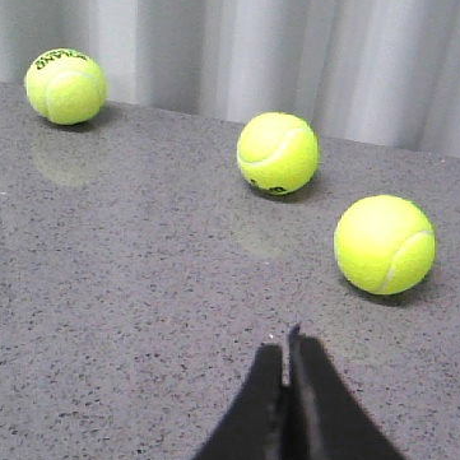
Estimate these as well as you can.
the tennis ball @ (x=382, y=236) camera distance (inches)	15.6
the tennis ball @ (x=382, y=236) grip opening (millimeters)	65
